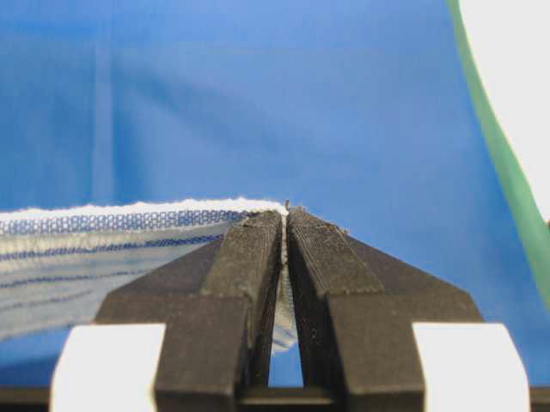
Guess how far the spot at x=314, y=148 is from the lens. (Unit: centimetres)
Roughly 35.0 cm from the viewpoint.

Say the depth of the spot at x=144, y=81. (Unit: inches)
13.6 in, roughly.

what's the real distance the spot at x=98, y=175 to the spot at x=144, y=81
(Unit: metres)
Estimated: 0.070 m.

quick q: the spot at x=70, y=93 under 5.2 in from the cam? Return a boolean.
false

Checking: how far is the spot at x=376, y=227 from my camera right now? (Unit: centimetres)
I'd estimate 33.7 cm.

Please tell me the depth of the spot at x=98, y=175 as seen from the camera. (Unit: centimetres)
Roughly 31.6 cm from the viewpoint.

